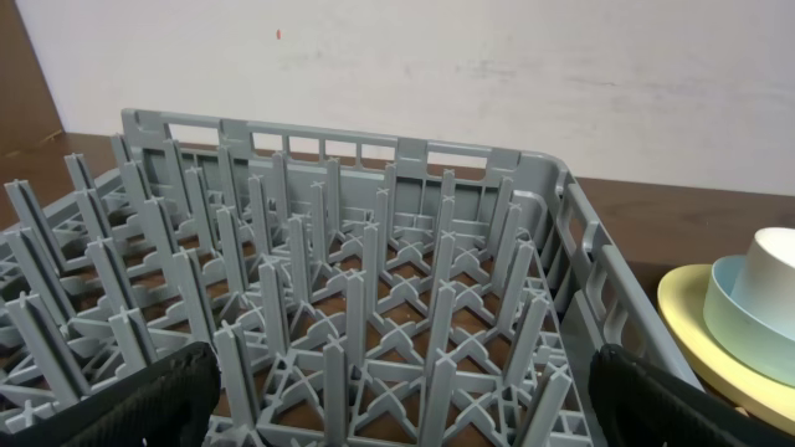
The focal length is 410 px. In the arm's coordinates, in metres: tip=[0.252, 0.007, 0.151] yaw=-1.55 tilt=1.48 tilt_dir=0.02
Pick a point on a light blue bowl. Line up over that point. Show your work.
Light blue bowl: at (760, 347)
Going straight down, the gripper lands: below the image
Error right in the image ≈ 0.276 m
Error up in the image ≈ 0.142 m
Image right, in the arm's axes = (cos(yaw), sin(yaw)) = (cos(-1.55), sin(-1.55)) = (0.021, -1.000)
Image up, in the arm's axes = (-sin(yaw), cos(yaw)) = (1.000, 0.021)
Move = error right × image right + error up × image up = 0.276 × (0.021, -1.000) + 0.142 × (1.000, 0.021) = (0.148, -0.273) m
New position = tip + move = (0.252, 0.007) + (0.148, -0.273) = (0.400, -0.266) m
Distance to move = √(0.148² + (-0.273)²) = 0.311 m
Lined up before moving (within 0.02 m)? 0.311 ≥ 0.02, so no
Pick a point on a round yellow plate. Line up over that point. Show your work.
Round yellow plate: at (754, 391)
Going straight down, the gripper lands: below the image
Error right in the image ≈ 0.267 m
Error up in the image ≈ 0.120 m
Image right, in the arm's axes = (cos(yaw), sin(yaw)) = (cos(-1.55), sin(-1.55)) = (0.021, -1.000)
Image up, in the arm's axes = (-sin(yaw), cos(yaw)) = (1.000, 0.021)
Move = error right × image right + error up × image up = 0.267 × (0.021, -1.000) + 0.120 × (1.000, 0.021) = (0.126, -0.264) m
New position = tip + move = (0.252, 0.007) + (0.126, -0.264) = (0.378, -0.257) m
Distance to move = √(0.126² + (-0.264)²) = 0.293 m
Lined up before moving (within 0.02 m)? 0.293 ≥ 0.02, so no
